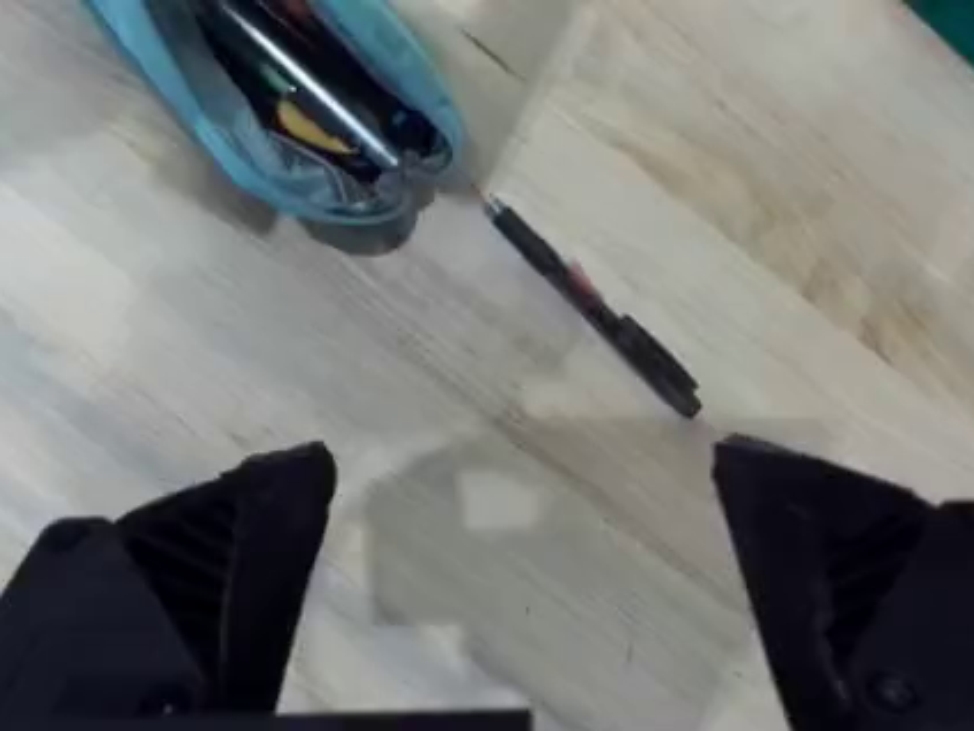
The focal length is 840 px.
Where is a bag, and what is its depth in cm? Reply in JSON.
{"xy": [269, 164], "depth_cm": 30.6}
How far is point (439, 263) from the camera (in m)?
0.383
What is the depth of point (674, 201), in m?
0.388
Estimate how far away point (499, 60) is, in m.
0.385
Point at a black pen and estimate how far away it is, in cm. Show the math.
Pixel: (623, 332)
Edges: (488, 198), (699, 409)
Size in the image = √((699 − 488)² + (409 − 198)²) = 298 px
Actual size ≈ 13.6 cm
Depth = focal length × actual size / size in the image = 840 × 13.6 / 298 = 38.3 cm
